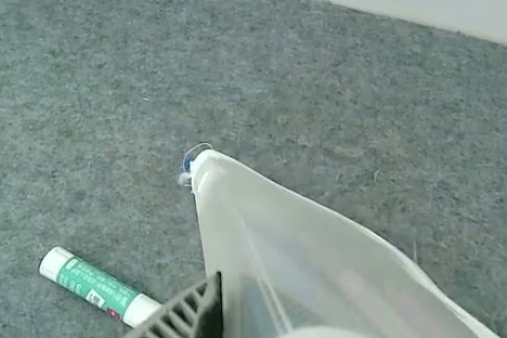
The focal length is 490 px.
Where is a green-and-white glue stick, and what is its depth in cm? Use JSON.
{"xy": [98, 286], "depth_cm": 30.6}
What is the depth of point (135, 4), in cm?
42.6
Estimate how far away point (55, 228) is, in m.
0.331
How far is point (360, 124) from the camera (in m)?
0.405
